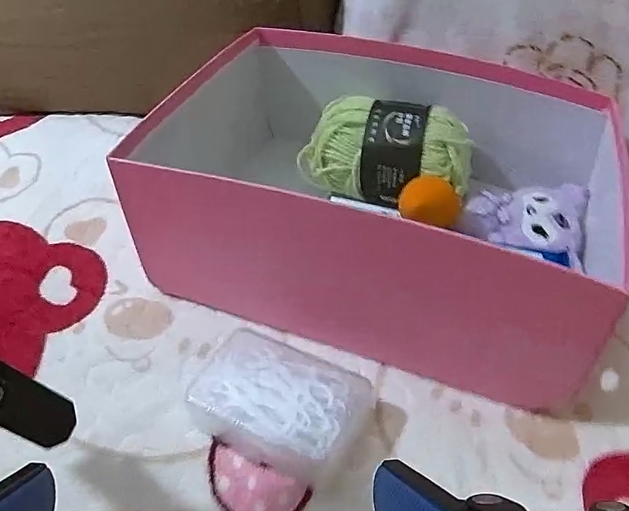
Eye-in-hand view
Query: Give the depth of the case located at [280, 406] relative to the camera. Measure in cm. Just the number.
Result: 27.9
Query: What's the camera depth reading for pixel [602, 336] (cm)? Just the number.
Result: 24.0
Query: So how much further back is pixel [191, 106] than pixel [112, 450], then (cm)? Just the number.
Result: 8.3
